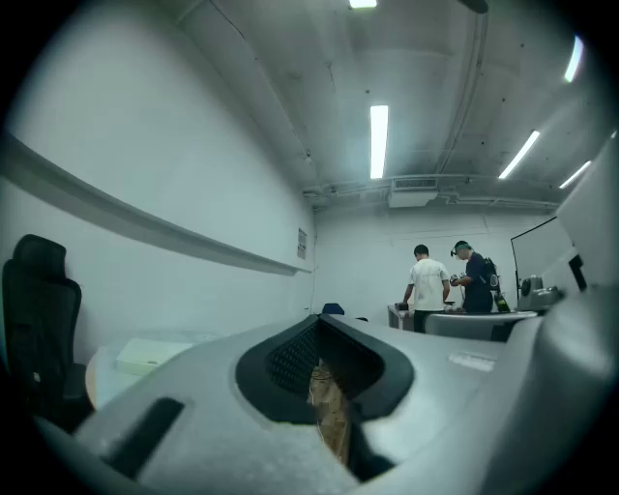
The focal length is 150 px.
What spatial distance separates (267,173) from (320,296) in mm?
2647

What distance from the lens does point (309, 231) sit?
3.244 meters

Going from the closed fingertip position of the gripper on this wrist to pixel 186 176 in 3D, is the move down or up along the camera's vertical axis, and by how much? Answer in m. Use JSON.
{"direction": "up", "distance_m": 0.577}

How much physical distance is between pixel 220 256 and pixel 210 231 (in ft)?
1.127

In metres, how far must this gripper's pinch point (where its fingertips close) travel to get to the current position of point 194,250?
1.371

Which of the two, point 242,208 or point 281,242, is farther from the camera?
point 281,242

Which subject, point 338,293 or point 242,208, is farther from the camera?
point 338,293

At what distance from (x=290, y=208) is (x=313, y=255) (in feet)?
4.495

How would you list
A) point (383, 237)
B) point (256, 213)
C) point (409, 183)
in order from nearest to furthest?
point (256, 213), point (409, 183), point (383, 237)

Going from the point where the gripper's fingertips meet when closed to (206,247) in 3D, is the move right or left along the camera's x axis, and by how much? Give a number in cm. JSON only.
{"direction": "left", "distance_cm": 96.2}

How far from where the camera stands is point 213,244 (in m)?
1.231

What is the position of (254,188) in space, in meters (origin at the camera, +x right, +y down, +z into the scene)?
(-0.674, -0.699, 1.605)

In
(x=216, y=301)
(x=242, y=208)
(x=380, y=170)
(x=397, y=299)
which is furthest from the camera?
(x=397, y=299)

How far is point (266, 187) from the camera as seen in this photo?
1.823m

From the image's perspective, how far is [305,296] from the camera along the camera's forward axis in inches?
117.72

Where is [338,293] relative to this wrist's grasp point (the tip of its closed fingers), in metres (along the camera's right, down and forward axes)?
(0.575, 0.979, 2.987)

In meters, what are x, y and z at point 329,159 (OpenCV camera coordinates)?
(0.311, -1.538, 2.322)

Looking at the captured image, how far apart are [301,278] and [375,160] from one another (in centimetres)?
246.2

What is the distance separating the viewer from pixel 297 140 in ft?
6.012

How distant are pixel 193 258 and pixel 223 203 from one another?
1.817ft

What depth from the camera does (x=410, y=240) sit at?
291.6 centimetres

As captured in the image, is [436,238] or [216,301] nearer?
[216,301]

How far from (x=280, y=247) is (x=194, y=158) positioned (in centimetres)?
151.5

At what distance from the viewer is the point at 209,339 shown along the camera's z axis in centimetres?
78.6

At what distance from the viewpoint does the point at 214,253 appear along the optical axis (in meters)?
1.240

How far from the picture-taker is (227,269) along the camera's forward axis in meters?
1.380

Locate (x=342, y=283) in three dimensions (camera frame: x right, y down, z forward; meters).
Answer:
(0.691, 0.821, 3.125)
